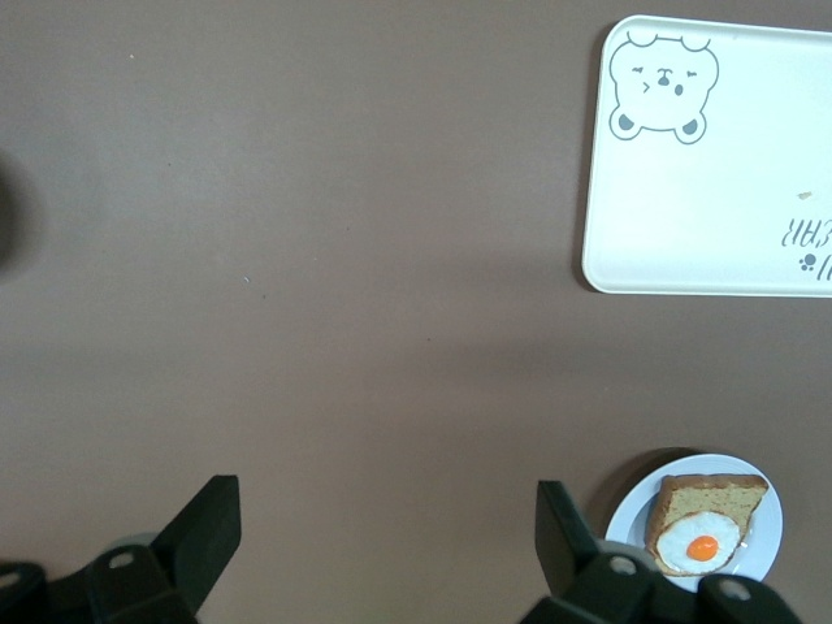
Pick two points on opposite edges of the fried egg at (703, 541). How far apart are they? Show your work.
Real size ≈ 9.1 cm
Opposite edges: (663, 561), (736, 525)
Size in pixels = √((736 - 663)² + (561 - 525)²) = 81 px
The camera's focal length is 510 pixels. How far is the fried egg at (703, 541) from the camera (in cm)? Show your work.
Distance from the camera = focal length × real size / size in pixels = 510 × 9.1 / 81 = 57.3 cm
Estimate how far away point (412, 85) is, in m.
0.473
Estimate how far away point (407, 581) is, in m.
0.575
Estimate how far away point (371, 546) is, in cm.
56.2
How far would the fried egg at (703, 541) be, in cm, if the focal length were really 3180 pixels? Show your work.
Distance from the camera = focal length × real size / size in pixels = 3180 × 9.1 / 81 = 357.3 cm
